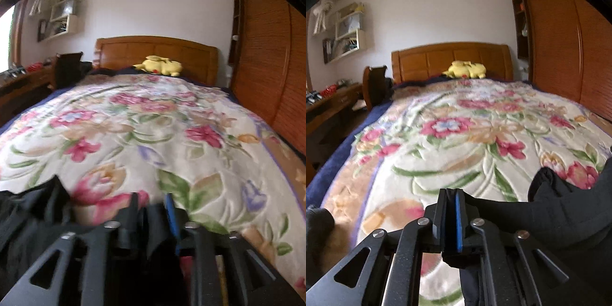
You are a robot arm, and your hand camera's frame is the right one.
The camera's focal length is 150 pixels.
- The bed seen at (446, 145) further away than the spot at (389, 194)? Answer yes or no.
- Yes
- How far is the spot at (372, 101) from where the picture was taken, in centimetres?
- I'd estimate 86 cm.
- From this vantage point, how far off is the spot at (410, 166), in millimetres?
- The spot at (410, 166) sits about 333 mm away.
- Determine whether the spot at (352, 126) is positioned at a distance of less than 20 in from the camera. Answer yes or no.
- No
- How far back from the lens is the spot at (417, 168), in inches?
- It's 13 in away.
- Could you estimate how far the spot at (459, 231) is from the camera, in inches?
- 3 in.
